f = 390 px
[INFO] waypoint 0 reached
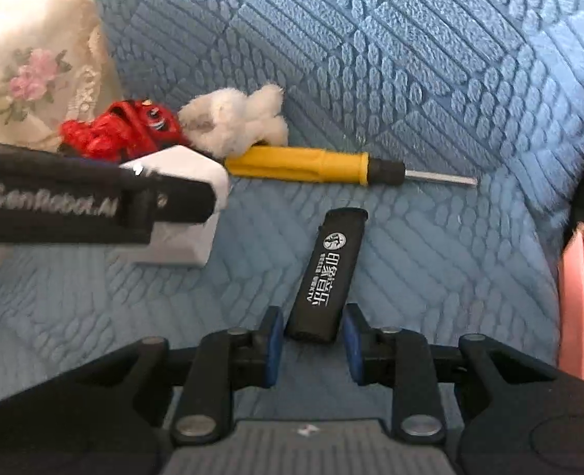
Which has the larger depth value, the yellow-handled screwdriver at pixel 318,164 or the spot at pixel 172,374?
The yellow-handled screwdriver at pixel 318,164

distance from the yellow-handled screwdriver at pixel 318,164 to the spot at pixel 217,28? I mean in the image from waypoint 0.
4.3 inches

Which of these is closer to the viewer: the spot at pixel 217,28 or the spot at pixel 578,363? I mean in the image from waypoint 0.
The spot at pixel 578,363

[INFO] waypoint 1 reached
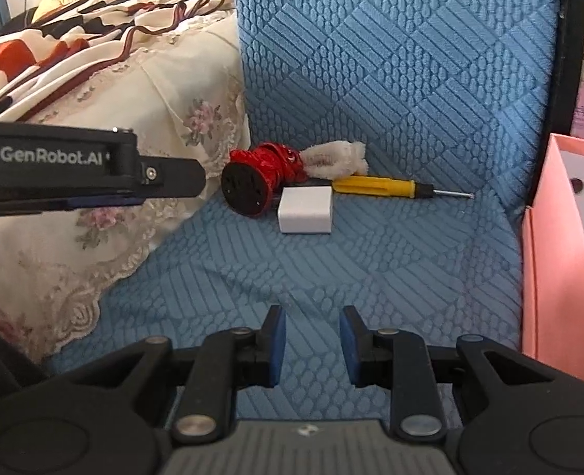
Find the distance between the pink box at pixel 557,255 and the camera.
8.5 inches

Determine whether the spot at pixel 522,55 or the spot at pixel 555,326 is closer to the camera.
The spot at pixel 555,326

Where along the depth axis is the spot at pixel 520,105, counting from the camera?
11.6 inches

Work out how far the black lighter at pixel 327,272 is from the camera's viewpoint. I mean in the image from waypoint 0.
6.6 inches

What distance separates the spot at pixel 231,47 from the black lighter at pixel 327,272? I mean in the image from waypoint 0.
6.1 inches

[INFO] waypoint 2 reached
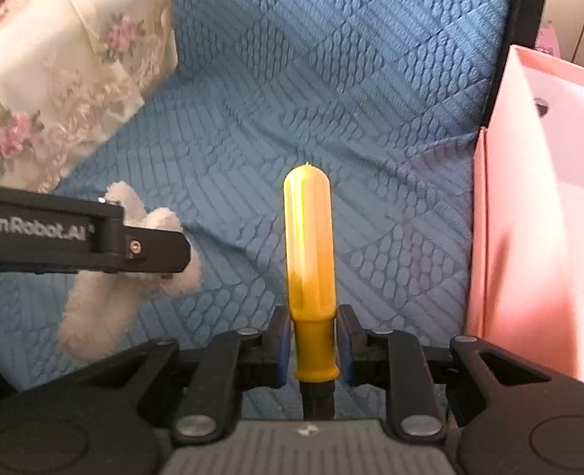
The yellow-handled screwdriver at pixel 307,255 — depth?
5.0 inches

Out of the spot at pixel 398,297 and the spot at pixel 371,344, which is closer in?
The spot at pixel 371,344

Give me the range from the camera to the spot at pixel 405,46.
12.0 inches

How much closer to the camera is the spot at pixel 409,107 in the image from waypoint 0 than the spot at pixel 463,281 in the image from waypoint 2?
1.3 inches

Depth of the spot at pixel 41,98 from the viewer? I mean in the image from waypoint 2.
10.8 inches

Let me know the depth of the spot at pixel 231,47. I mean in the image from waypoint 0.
8.7 inches

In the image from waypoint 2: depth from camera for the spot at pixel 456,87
12.0 inches

